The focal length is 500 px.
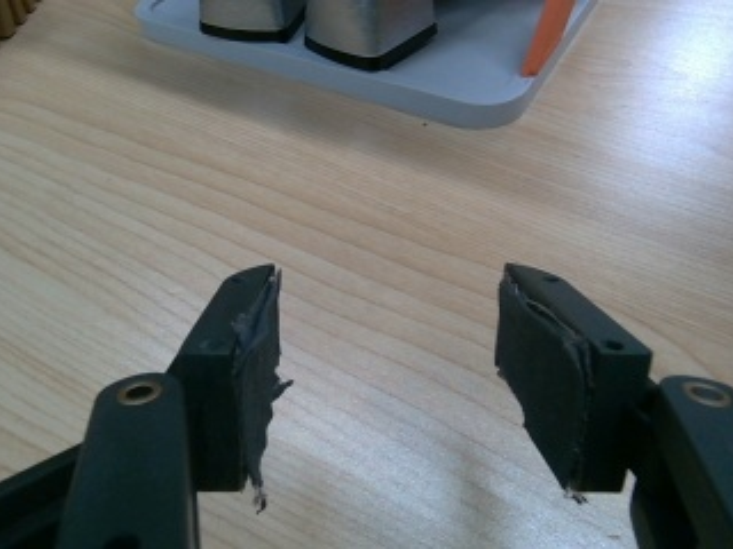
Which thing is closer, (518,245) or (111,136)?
(518,245)

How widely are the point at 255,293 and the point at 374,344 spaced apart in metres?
0.075

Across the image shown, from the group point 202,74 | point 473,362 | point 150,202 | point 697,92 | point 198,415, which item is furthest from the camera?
point 202,74

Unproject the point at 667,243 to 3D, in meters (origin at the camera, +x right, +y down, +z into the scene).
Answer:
(0.104, -0.011, 0.175)

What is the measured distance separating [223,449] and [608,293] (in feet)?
0.448

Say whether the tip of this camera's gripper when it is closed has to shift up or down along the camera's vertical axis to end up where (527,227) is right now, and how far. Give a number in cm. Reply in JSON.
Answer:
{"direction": "up", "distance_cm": 2.3}

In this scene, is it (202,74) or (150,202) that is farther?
(202,74)

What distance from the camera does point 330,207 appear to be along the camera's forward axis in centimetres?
19.4

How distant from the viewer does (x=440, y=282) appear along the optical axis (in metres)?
0.169

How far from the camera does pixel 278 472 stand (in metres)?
0.133

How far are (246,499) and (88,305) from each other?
0.300 feet

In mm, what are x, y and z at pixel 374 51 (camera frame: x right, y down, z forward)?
(3, -102, 226)

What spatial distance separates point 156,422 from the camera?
0.059 meters

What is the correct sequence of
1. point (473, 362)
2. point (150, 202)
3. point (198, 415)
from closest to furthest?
point (198, 415) → point (473, 362) → point (150, 202)

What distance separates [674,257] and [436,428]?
0.338 feet

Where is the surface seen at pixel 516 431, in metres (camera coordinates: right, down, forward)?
(0.041, 0.043, 0.137)

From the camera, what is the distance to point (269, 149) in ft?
0.717

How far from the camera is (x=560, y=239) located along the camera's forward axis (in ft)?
0.586

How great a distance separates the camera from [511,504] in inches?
4.94

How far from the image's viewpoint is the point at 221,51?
266mm

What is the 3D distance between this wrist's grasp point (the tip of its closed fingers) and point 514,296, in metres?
0.030

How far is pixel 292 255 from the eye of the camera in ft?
0.590

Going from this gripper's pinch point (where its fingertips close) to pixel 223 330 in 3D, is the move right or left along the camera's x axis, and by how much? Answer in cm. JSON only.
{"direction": "left", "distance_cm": 2.6}

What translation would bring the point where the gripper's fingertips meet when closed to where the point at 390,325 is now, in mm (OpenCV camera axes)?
(3, 10, 47)

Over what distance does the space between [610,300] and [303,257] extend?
103 mm

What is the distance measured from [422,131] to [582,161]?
67mm
